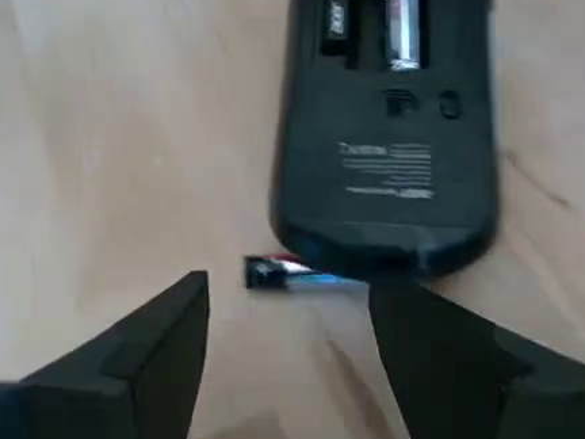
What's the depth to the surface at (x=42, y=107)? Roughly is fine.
0.17 m
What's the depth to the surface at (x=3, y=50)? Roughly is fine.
0.19 m
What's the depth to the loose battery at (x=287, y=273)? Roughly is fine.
0.13 m
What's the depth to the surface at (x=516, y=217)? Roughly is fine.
0.13 m
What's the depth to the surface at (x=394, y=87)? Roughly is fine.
0.12 m
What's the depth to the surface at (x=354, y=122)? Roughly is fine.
0.12 m
